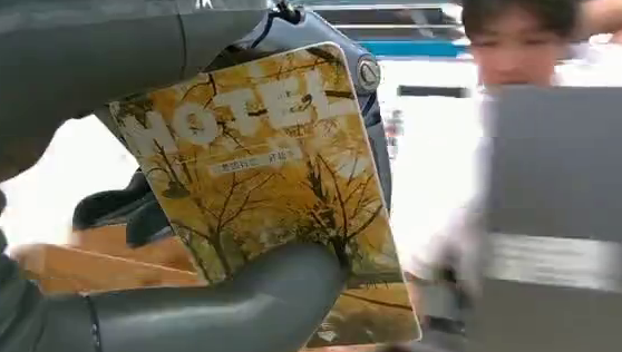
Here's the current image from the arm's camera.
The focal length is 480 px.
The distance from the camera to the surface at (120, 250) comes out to 33cm.
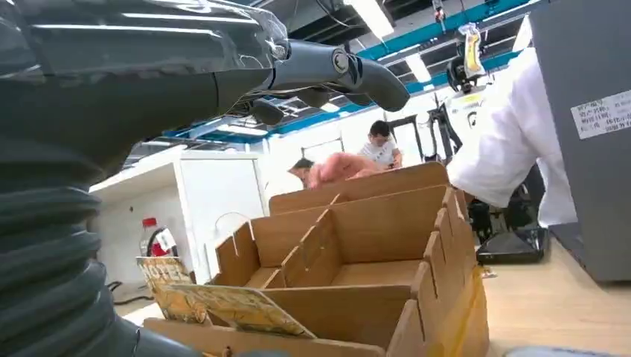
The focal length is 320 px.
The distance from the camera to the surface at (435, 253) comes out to 16cm.
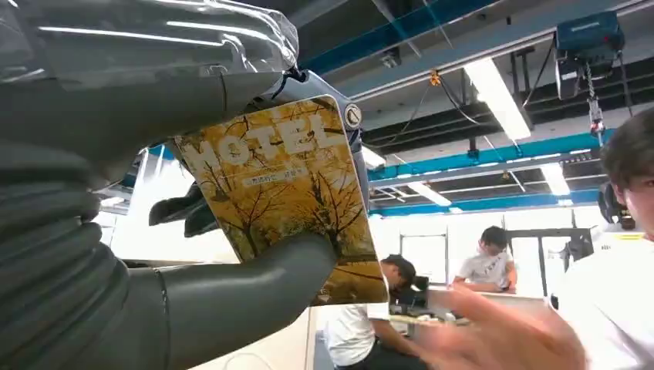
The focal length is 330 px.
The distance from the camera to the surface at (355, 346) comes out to 176cm.
